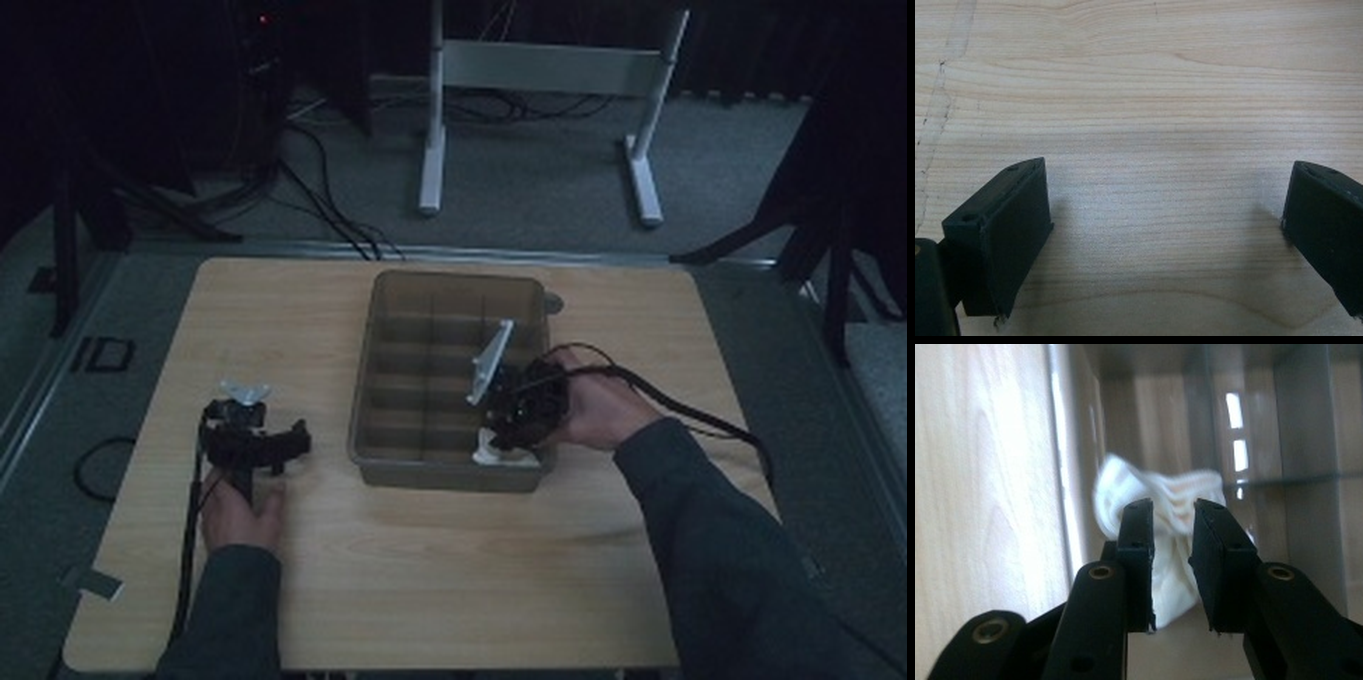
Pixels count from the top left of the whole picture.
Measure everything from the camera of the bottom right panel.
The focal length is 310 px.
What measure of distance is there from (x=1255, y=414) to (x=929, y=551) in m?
0.223

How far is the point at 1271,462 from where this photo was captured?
199 millimetres

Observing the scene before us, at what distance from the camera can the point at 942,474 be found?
7.29 inches

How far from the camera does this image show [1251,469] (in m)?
0.198

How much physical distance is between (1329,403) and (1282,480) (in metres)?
0.059

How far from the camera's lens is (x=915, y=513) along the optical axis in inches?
7.29

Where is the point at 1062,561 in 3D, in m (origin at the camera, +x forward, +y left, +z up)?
(0.191, 0.048, -0.031)

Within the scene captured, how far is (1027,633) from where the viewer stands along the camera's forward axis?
62 millimetres

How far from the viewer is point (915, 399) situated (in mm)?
183

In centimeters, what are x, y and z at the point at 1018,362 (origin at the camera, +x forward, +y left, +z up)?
(18.5, 7.4, 9.1)

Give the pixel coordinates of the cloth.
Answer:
[1164, 492]

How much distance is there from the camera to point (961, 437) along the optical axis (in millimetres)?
185

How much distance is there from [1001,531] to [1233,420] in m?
0.163

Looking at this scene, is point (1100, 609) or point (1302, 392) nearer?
point (1100, 609)

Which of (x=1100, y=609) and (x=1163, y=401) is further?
(x=1163, y=401)

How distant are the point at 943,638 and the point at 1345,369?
0.312 m

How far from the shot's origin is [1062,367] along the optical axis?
7.37 inches
